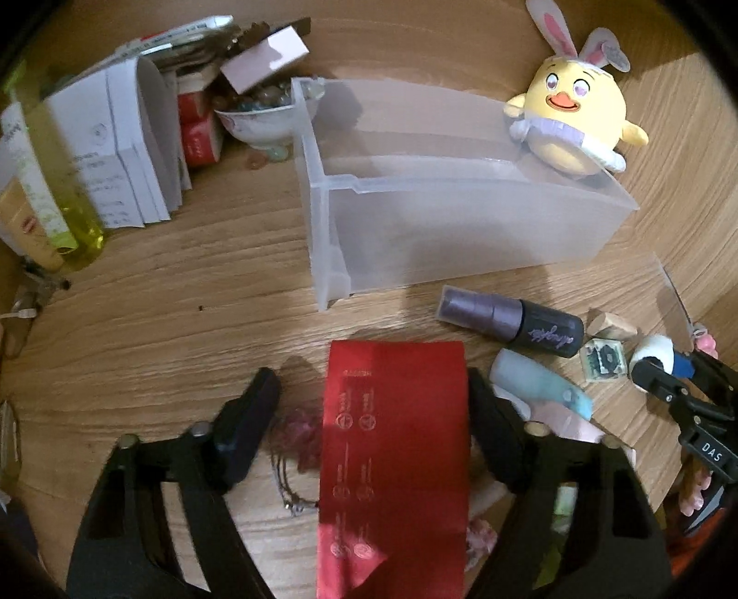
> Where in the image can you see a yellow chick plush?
(572, 125)
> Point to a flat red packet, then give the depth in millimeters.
(397, 461), 86 mm
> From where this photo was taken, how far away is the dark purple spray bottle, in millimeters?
Roughly 133 mm
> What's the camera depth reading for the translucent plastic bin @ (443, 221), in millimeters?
Roughly 119 mm
